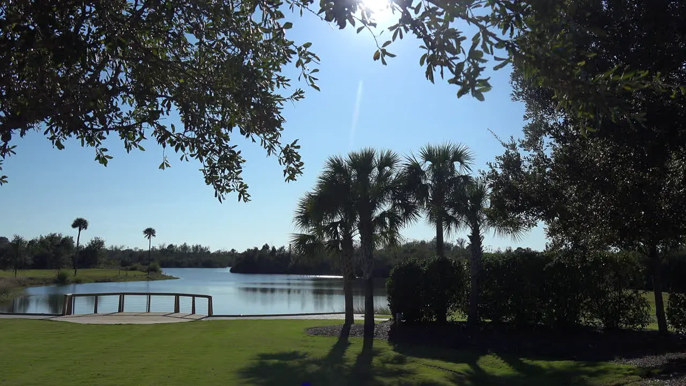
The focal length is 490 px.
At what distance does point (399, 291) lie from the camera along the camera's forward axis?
48.8ft

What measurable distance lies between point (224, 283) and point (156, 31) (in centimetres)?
6274

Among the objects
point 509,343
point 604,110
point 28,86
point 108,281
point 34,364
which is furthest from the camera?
point 108,281

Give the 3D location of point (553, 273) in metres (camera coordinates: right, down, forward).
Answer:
(5.65, 2.16, 13.02)

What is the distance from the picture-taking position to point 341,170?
1461cm

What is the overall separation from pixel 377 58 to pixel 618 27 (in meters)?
5.02

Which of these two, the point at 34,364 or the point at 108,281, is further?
the point at 108,281

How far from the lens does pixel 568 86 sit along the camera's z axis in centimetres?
401

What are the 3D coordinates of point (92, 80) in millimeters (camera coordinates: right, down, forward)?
(-3049, -1366, 5910)

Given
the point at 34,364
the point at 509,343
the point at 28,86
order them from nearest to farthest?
the point at 28,86
the point at 34,364
the point at 509,343

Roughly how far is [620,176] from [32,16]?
7603 millimetres

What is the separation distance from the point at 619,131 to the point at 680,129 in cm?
75

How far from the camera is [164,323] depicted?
16.5 meters

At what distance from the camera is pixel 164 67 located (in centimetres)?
652

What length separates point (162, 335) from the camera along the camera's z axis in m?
13.6

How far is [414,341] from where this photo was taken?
1294cm

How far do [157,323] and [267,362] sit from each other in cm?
816

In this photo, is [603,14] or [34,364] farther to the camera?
[34,364]

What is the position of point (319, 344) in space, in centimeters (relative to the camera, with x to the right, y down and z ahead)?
(-60, 383, 1226)

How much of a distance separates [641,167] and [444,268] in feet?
27.0

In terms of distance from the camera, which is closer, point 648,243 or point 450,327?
point 648,243

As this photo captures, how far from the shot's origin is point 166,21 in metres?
6.58

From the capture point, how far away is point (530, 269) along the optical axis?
13.2 m
